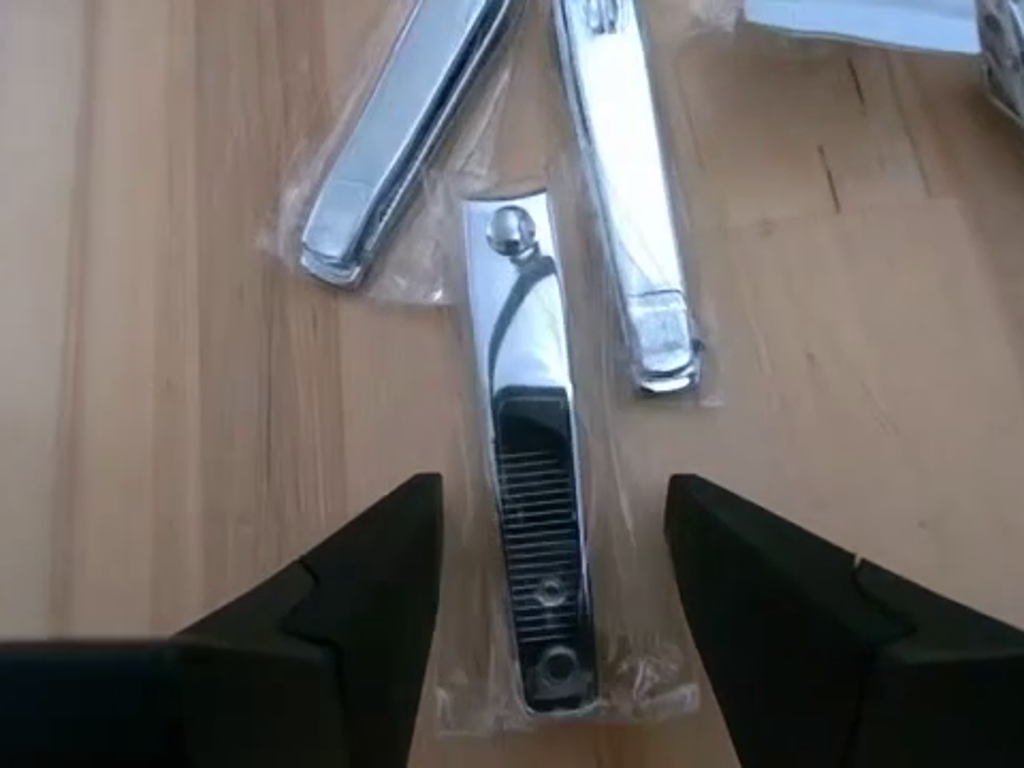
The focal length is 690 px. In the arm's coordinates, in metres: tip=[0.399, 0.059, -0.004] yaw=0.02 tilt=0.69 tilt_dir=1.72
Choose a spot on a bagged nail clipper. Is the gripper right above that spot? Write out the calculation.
Bagged nail clipper: pixel (530, 481)
Spot straight below the gripper: (560, 510)
Offset right in the picture: about -0.004 m
Offset up in the picture: about 0.003 m
Picture right, in the arm's axes = (cos(yaw), sin(yaw)) = (cos(0.02), sin(0.02)) = (1.000, 0.020)
Picture up, in the arm's axes = (-sin(yaw), cos(yaw)) = (-0.020, 1.000)
Move = offset right * picture right + offset up * picture up = -0.004 * (1.000, 0.020) + 0.003 * (-0.020, 1.000) = (-0.004, 0.003) m
New position = tip + move = (0.399, 0.059) + (-0.004, 0.003) = (0.395, 0.062) m
Length of the move = sqrt((-0.004)^2 + 0.003^2) = 0.005 m
Lined up (within 0.02 m)? 0.005 < 0.02, so yes
